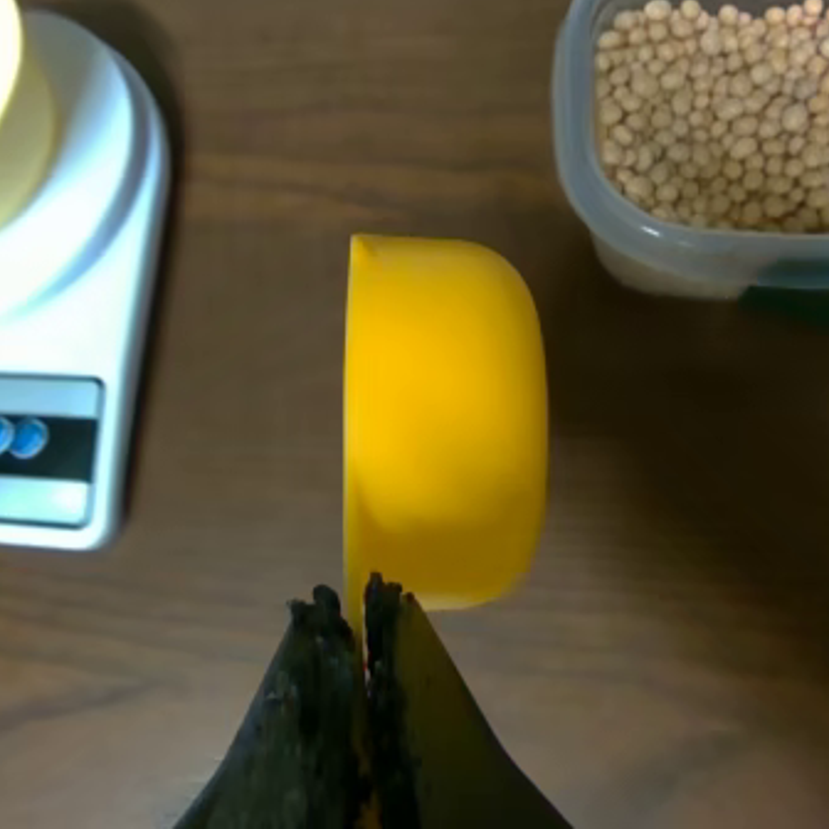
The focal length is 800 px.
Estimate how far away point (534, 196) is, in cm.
31.1
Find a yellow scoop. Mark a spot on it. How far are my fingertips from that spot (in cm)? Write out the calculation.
Where the fingertips would meet: at (333, 675), depth ≈ 9.5 cm
Yellow scoop: at (445, 376), depth ≈ 10.7 cm
Forward = object depth - fingertip depth = 10.7 - 9.5 = 1.2 cm
Right of the fingertips ≈ 1.5 cm
Down from the fingertips ≈ -3.5 cm
Distance = √(forward² + right² + down²) = √(1.2² + 1.5² + (-3.5)²) = 4.0 cm
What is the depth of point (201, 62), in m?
0.359
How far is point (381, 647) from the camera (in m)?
0.078
